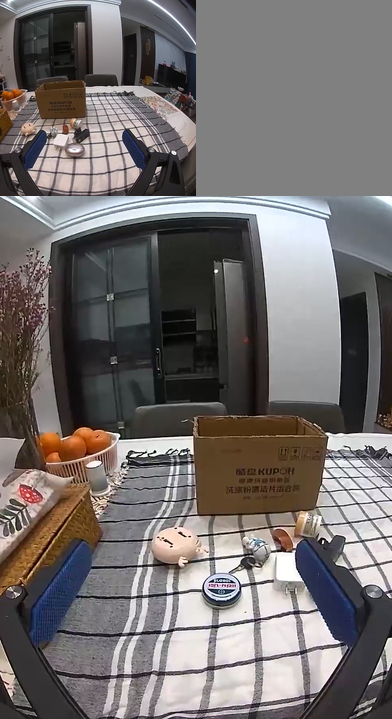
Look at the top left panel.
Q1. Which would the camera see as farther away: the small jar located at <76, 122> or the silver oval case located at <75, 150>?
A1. the small jar

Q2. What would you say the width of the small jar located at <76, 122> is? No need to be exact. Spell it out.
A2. five centimetres

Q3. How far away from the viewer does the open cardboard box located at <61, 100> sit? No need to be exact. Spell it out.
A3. forty centimetres

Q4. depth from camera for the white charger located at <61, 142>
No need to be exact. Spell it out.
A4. twenty-nine centimetres

